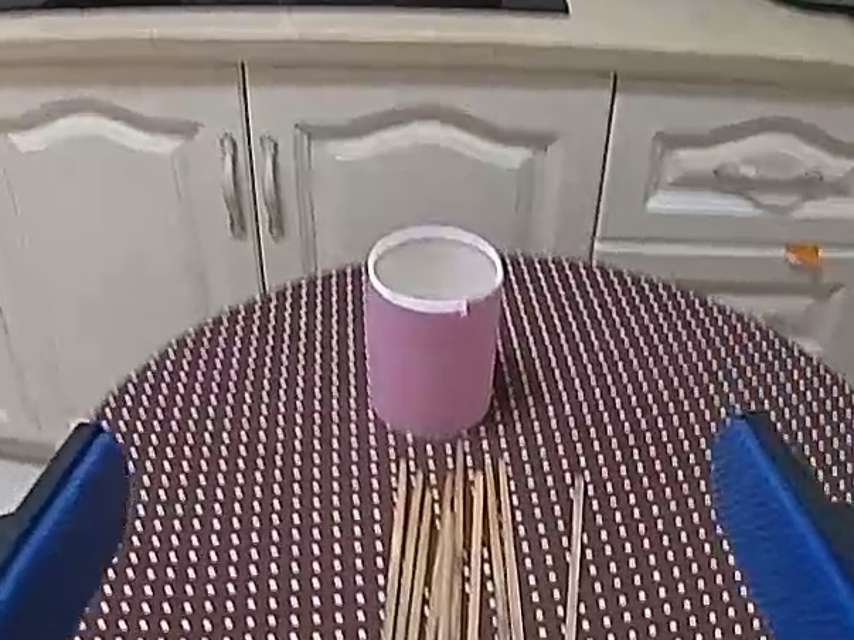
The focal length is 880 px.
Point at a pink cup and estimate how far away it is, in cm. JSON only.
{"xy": [421, 373], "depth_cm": 52.8}
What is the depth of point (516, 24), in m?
0.972
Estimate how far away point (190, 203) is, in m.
1.085
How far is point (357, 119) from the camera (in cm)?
102.3
